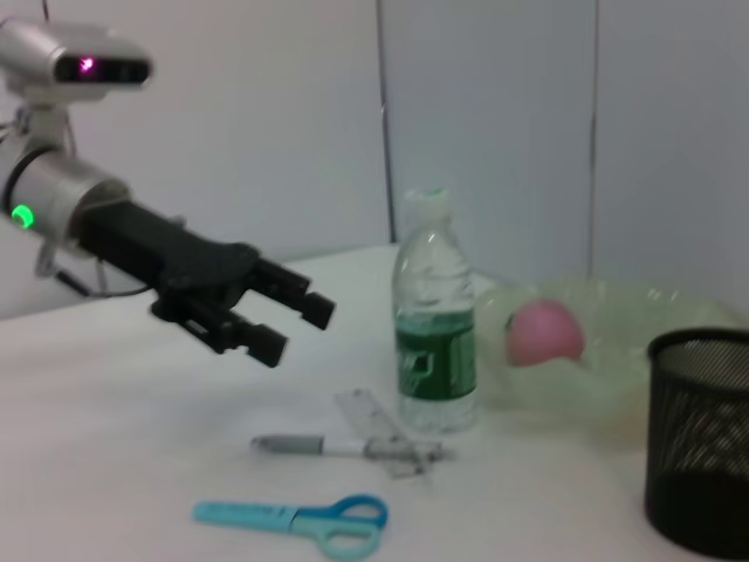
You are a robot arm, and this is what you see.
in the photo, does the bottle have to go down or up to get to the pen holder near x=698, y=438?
down
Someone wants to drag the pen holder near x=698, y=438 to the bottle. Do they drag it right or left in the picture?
left
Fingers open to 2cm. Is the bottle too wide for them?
yes
